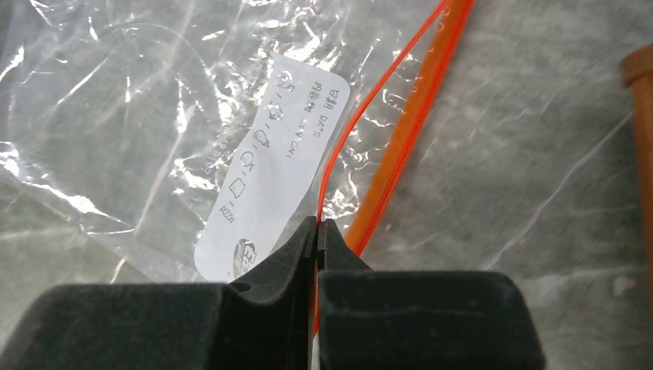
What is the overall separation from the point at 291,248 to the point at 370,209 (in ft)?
0.237

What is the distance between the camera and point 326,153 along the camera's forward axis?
19.8 centimetres

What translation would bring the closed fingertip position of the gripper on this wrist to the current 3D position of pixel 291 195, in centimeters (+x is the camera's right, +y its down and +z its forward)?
(-1.9, -1.1, 5.2)

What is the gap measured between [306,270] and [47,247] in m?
0.253

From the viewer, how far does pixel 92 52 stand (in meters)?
0.241

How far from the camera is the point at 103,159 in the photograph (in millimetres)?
234

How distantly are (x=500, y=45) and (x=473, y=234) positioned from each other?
0.337ft

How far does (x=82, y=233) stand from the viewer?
0.236 meters

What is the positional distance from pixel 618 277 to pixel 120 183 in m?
0.298

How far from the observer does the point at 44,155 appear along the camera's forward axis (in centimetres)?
24.7

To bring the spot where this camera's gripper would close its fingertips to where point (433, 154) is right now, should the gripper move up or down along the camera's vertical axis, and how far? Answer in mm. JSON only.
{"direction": "up", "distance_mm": 35}

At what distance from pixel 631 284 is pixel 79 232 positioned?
0.334 metres

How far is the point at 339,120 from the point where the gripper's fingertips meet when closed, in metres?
0.074

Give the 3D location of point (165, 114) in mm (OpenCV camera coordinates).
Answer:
(-113, -46, 224)

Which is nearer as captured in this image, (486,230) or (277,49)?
(486,230)

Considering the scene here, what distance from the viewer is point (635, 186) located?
162 mm

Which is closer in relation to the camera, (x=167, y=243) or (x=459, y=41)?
(x=459, y=41)

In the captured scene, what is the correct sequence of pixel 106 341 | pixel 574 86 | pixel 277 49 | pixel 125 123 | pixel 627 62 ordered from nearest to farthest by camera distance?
pixel 106 341 → pixel 627 62 → pixel 574 86 → pixel 277 49 → pixel 125 123

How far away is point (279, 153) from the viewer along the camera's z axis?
204 mm

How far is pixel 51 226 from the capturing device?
0.242 meters

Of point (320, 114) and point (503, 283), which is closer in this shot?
point (503, 283)

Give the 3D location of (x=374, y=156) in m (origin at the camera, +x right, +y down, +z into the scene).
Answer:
(0.024, -0.015, 0.191)

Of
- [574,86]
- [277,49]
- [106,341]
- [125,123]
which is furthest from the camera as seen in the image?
[125,123]

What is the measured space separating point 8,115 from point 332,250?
0.991ft

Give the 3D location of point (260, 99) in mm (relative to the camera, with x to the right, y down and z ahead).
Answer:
(-45, -52, 209)

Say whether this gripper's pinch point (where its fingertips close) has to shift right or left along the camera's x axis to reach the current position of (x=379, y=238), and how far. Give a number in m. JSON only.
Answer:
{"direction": "right", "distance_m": 0.032}

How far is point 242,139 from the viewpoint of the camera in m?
0.210
